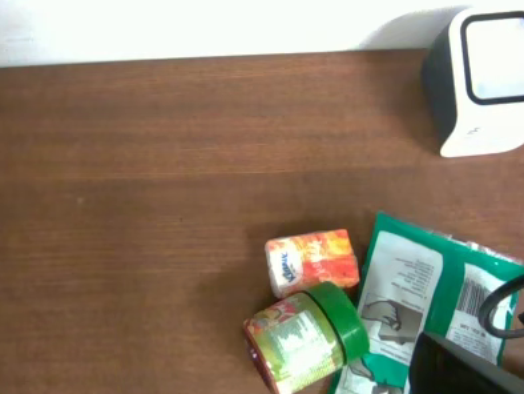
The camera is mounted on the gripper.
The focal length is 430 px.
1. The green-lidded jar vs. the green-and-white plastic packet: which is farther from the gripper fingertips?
The green-and-white plastic packet.
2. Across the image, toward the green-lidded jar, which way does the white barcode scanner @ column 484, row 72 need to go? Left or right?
Left.
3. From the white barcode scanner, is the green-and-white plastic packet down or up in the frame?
Down.
